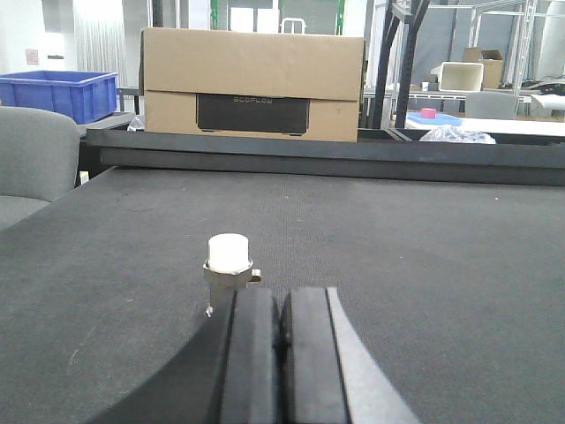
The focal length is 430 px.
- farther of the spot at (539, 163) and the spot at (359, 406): spot at (539, 163)
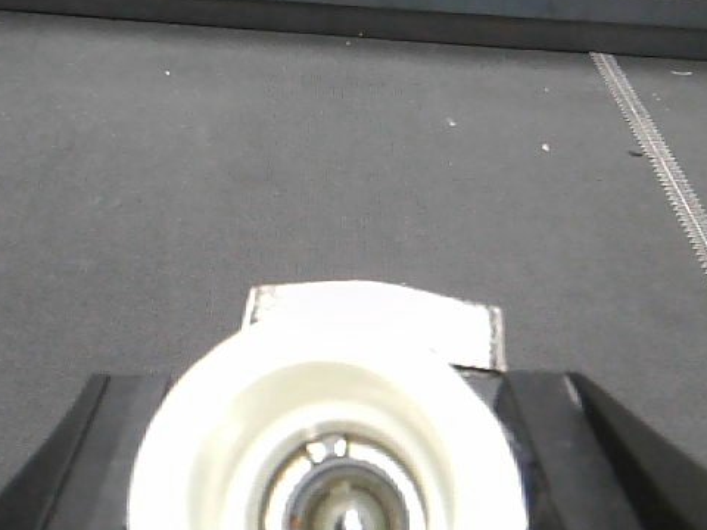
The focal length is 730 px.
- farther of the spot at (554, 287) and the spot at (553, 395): spot at (554, 287)
